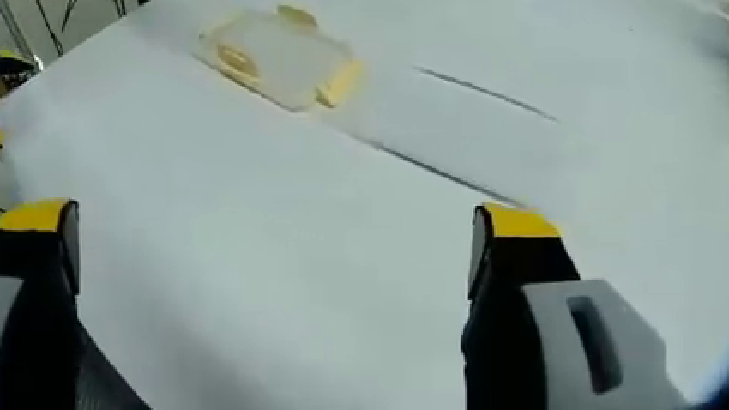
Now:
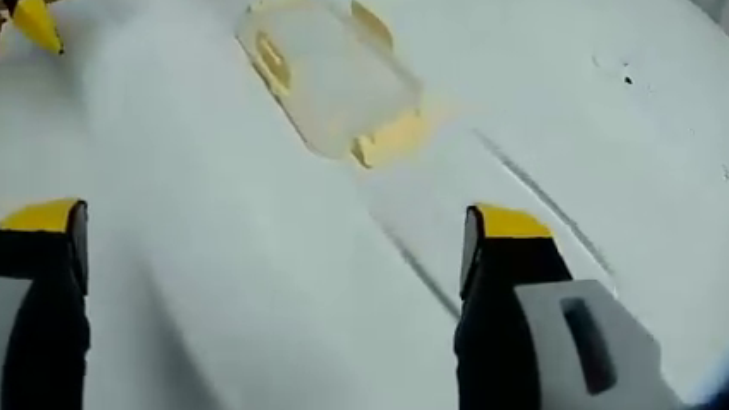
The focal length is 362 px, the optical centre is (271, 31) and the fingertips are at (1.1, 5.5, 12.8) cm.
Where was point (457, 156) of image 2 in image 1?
[395, 80]
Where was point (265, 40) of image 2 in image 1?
[227, 50]
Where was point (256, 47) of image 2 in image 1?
[220, 58]
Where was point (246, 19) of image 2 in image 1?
[201, 43]
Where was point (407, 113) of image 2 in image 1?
[344, 64]
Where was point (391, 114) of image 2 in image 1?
[335, 68]
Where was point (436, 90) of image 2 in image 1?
[362, 44]
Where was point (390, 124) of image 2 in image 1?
[337, 75]
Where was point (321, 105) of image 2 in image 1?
[284, 80]
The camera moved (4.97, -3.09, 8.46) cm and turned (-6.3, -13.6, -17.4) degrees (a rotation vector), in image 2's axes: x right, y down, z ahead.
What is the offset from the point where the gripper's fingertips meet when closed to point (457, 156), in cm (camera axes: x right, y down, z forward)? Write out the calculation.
Match in image 1: (395, 80)
Lens distortion: too large to triangulate
Estimated depth ≈ 22.1 cm
Right of the camera ≈ 13.1 cm
Down from the camera ≈ 8.9 cm
From the fingertips = (right, down, depth) − fingertips = (13.1, 8.9, 22.1) − (1.1, 5.5, 12.8) = (12.0, 3.4, 9.3) cm
Between the fingers? no
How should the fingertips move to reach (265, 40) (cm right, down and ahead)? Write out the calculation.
Match in image 1: (227, 50)
Lens distortion: small
Without the rotation = (227, 50) rotated by (6.3, 13.6, 17.4) degrees = (314, 10)
Shift in x = 314 − 265 = 49 px
Pixels from centre = 314 − 271 = 43 px
Depth = (focal length × move right − pixels from centre × move ahead) ÷ shift = (362 × 4.97 − 43 × 8.46) ÷ 49 = (1799.14 − 363.78) ÷ 49 = 1435.36 ÷ 49 = 29.3 cm
Right of the camera = (x − centre x) × depth ÷ focal length = (265 − 271) × 29.3 ÷ 362 = -0.5 cm
Down from the camera = (y − centre y) × depth ÷ focal length = (40 − 31) × 29.3 ÷ 362 = 0.7 cm
From the fingertips = (right, down, depth) − fingertips = (-0.5, 0.7, 29.3) − (1.1, 5.5, 12.8) = (-1.6, -4.8, 16.5) cm
Between the fingers? no
